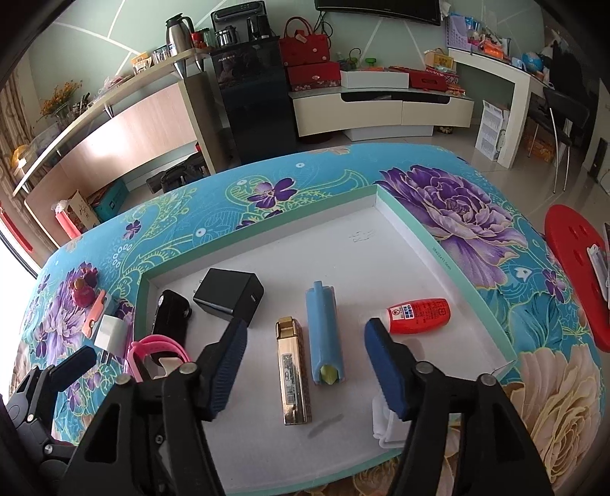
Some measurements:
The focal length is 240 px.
Is it the blue case at 323,335 or the tray at 404,229 that's closer to the camera?

blue case

please estimate depth for the gold harmonica at 293,376
(Unit: inches) Just the number.

5.8

Depth comparison between point 355,328 and point 383,241: which is farther?

point 383,241

Which one is more in the foreground, point 412,440 or point 443,245?

point 412,440

